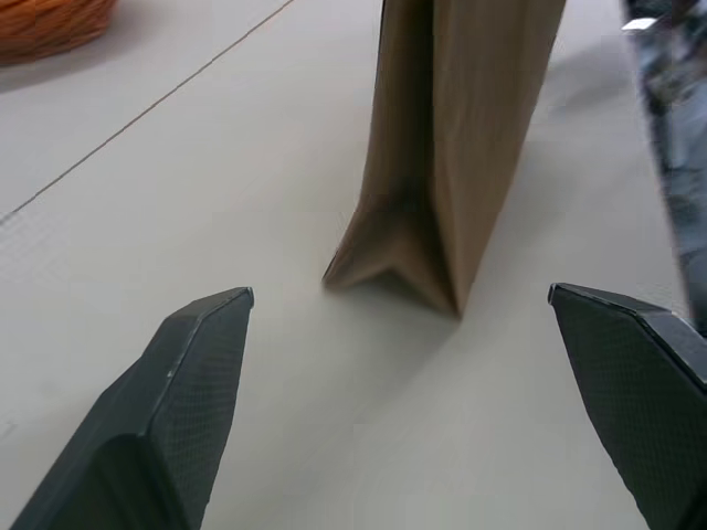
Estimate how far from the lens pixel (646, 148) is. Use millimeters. About 340 mm from the camera.
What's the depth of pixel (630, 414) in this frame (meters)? 0.073 m.
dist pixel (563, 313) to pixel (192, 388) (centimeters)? Close to 7.8 cm.
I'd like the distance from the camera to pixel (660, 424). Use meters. Maybe 0.066 m.
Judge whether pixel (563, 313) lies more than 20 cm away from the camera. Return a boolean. False
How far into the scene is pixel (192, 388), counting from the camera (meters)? Approximately 0.066 m.
